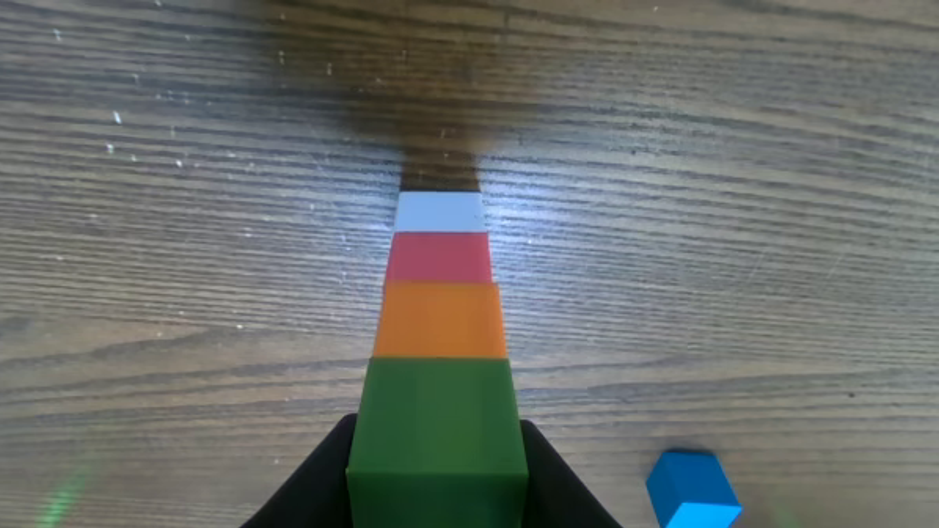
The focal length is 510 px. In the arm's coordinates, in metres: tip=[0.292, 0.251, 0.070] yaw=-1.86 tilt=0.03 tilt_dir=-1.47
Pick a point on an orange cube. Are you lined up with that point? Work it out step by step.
Orange cube: at (437, 319)
Where the gripper would land: (439, 440)
Error right in the picture ≈ 0.000 m
Error up in the picture ≈ 0.014 m
Picture right, in the arm's axes = (cos(yaw), sin(yaw)) = (cos(-1.86), sin(-1.86)) = (-0.285, -0.958)
Picture up, in the arm's axes = (-sin(yaw), cos(yaw)) = (0.958, -0.285)
Move = error right · picture right + error up · picture up = 0.000 · (-0.285, -0.958) + 0.014 · (0.958, -0.285) = (0.013, -0.004) m
Goal = tip + move = (0.292, 0.251) + (0.013, -0.004) = (0.305, 0.247) m
Distance to move = √(0.013² + (-0.004)²) = 0.014 m
Lined up (within 0.02 m)? 0.014 < 0.02, so yes
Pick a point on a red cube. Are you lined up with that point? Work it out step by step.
Red cube: at (440, 256)
Where the gripper would land: (439, 440)
Error right in the picture ≈ 0.000 m
Error up in the picture ≈ 0.015 m
Picture right, in the arm's axes = (cos(yaw), sin(yaw)) = (cos(-1.86), sin(-1.86)) = (-0.285, -0.958)
Picture up, in the arm's axes = (-sin(yaw), cos(yaw)) = (0.958, -0.285)
Move = error right · picture right + error up · picture up = 0.000 · (-0.285, -0.958) + 0.015 · (0.958, -0.285) = (0.014, -0.004) m
Goal = tip + move = (0.292, 0.251) + (0.014, -0.004) = (0.306, 0.247) m
Distance to move = √(0.014² + (-0.004)²) = 0.015 m
Lined up (within 0.02 m)? 0.015 < 0.02, so yes
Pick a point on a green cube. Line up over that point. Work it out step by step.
Green cube: at (437, 417)
Where the gripper would land: (439, 440)
Error right in the picture ≈ 0.000 m
Error up in the picture ≈ 0.013 m
Picture right, in the arm's axes = (cos(yaw), sin(yaw)) = (cos(-1.86), sin(-1.86)) = (-0.285, -0.958)
Picture up, in the arm's axes = (-sin(yaw), cos(yaw)) = (0.958, -0.285)
Move = error right · picture right + error up · picture up = 0.000 · (-0.285, -0.958) + 0.013 · (0.958, -0.285) = (0.012, -0.004) m
Goal = tip + move = (0.292, 0.251) + (0.012, -0.004) = (0.304, 0.247) m
Distance to move = √(0.012² + (-0.004)²) = 0.013 m
Lined up before moving (within 0.02 m)? 0.013 < 0.02, so yes
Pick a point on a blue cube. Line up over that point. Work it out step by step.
Blue cube: at (693, 494)
Where the gripper would land: (439, 440)
Error right in the picture ≈ 0.101 m
Error up in the picture ≈ -0.120 m
Picture right, in the arm's axes = (cos(yaw), sin(yaw)) = (cos(-1.86), sin(-1.86)) = (-0.285, -0.958)
Picture up, in the arm's axes = (-sin(yaw), cos(yaw)) = (0.958, -0.285)
Move = error right · picture right + error up · picture up = 0.101 · (-0.285, -0.958) + (-0.120) · (0.958, -0.285) = (-0.144, -0.063) m
Goal = tip + move = (0.292, 0.251) + (-0.144, -0.063) = (0.148, 0.188) m
Distance to move = √((-0.144)² + (-0.063)²) = 0.157 m
Lined up before moving (within 0.02 m)? 0.157 ≥ 0.02, so no
